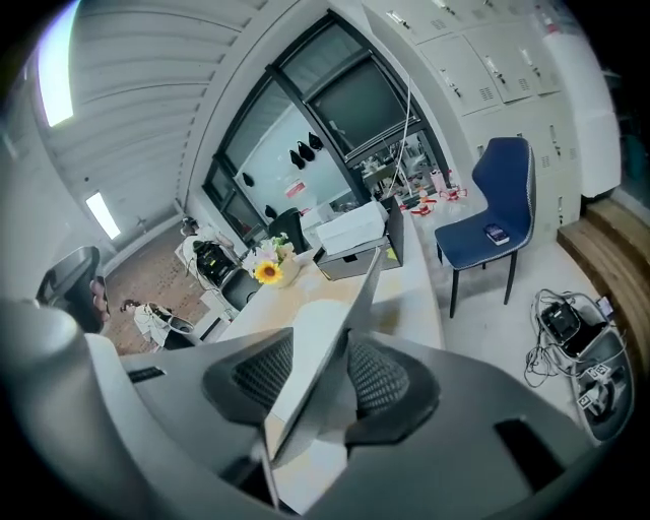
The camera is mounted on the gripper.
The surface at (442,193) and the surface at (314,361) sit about 4.3 ft from each other.
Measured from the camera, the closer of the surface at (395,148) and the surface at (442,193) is the surface at (442,193).
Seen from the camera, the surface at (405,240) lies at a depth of 1.2 ft.
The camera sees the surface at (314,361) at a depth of 0.8 ft.
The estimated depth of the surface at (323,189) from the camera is 6.1 ft.
